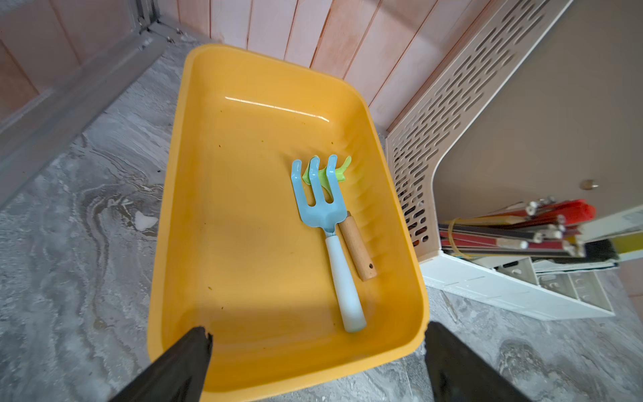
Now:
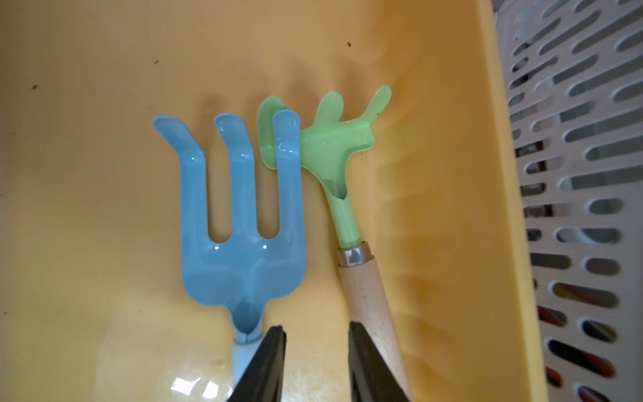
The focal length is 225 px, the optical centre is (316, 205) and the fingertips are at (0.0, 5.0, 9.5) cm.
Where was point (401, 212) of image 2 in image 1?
[359, 202]
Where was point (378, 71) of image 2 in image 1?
[345, 152]
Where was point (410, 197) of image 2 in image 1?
[362, 194]
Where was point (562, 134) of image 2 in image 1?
[409, 171]
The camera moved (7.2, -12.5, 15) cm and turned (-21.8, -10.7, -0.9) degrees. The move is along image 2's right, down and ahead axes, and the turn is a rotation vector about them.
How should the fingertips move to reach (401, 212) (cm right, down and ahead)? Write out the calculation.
Same point in image 1: (359, 202)
Lens distortion: small
Corrected for the turn = (359, 202) rotated by (21.8, 10.7, 0.9) degrees = (412, 109)
Parallax in y = 109 - 212 = -103 px
Pixels from centre = 109 - 205 = -96 px
Depth = (focal length × move down - pixels from centre × move ahead) / parallax = (225 × (-12.5) - (-96) × 15) / (-103) = (-2812.5 - (-1440)) / (-103) = -1372.5 / (-103) = 13.3 cm
Right of the camera = (x - centre x) × depth / focal length = (401 - 316) × 13.3 / 225 = 5.0 cm
Down from the camera = (y - centre y) × depth / focal length = (212 - 205) × 13.3 / 225 = 0.4 cm
From the fingertips = (right, down, depth) - fingertips = (5.0, 0.4, 13.3) - (0.0, 5.0, 9.5) = (5.0, -4.6, 3.8) cm
Between the fingers? no
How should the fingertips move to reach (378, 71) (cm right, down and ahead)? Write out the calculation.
Same point in image 1: (345, 152)
Lens distortion: small, but non-square pixels can throw off triangulation
Depth by eye ≈ 14.3 cm
Right of the camera ≈ 4.0 cm
Down from the camera ≈ -8.0 cm
From the fingertips = (right, down, depth) - fingertips = (4.0, -8.0, 14.3) - (0.0, 5.0, 9.5) = (4.0, -13.0, 4.8) cm
Between the fingers? no
